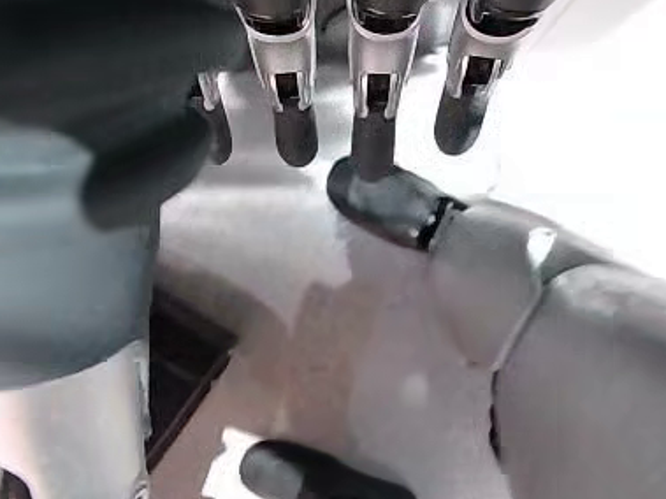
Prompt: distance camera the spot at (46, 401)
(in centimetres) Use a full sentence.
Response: Measured from the camera, the spot at (46, 401) is 6.1cm away.

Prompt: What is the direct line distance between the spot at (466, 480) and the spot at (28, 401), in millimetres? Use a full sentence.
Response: distance from the spot at (466, 480) to the spot at (28, 401) is roughly 599mm

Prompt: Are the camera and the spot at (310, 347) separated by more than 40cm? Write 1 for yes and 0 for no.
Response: 1

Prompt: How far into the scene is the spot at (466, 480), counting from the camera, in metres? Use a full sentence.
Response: In camera coordinates, the spot at (466, 480) has a depth of 0.583m.

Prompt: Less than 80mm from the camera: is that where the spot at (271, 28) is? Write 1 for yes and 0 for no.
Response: 0

